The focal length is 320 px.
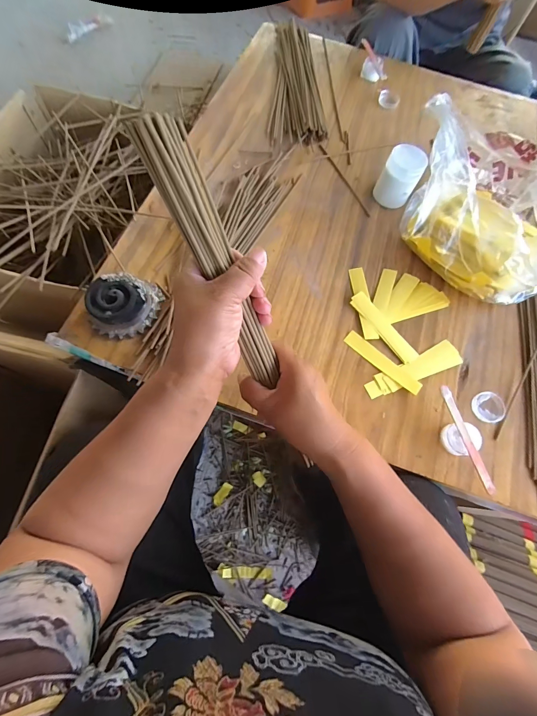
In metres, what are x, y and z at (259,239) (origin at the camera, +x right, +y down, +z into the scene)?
(-0.012, -0.170, 0.459)

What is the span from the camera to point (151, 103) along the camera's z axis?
3.792 ft

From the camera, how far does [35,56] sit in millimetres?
1169

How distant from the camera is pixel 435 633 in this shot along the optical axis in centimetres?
24.4

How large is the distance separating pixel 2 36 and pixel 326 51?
1370 millimetres

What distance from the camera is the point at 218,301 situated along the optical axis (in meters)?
0.236

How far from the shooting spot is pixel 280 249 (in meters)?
0.462

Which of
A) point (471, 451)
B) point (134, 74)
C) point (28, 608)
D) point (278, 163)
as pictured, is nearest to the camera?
point (28, 608)

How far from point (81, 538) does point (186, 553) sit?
193 mm

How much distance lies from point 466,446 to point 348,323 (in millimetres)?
199

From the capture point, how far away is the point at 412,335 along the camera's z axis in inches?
16.85

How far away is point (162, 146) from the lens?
8.25 inches

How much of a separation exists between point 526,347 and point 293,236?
1.169ft

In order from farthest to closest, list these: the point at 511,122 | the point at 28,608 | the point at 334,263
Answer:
the point at 511,122 → the point at 334,263 → the point at 28,608

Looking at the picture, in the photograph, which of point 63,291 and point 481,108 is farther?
point 481,108

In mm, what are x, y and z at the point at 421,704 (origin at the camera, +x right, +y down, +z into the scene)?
(97, 219, 201)

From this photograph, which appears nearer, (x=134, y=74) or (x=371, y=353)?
(x=371, y=353)

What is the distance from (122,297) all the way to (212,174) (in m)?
0.255

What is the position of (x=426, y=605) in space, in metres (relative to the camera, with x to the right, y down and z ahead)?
(0.122, 0.192, 0.247)

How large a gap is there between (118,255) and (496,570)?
0.867m

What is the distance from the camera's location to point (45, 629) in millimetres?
174

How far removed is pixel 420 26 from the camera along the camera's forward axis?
775 mm
